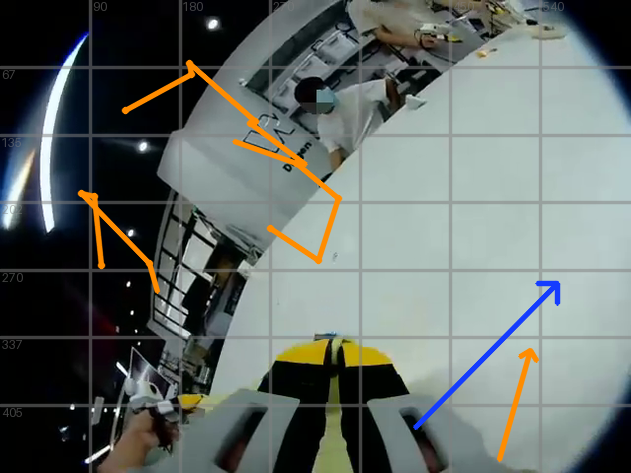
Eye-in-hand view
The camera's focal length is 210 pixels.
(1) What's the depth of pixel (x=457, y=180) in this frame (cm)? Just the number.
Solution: 20.9
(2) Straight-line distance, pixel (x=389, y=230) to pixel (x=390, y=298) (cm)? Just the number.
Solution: 9.5
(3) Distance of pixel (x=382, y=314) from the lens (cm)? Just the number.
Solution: 20.2
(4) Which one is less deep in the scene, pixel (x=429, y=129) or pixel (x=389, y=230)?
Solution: pixel (x=389, y=230)
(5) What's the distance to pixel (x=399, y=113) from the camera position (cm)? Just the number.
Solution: 44.7
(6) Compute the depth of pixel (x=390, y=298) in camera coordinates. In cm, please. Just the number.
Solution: 20.6
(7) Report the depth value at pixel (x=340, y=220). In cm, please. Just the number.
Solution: 37.4
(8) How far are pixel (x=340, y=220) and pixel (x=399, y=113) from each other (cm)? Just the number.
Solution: 35.9
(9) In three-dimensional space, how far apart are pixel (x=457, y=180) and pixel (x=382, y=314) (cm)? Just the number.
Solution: 18.3
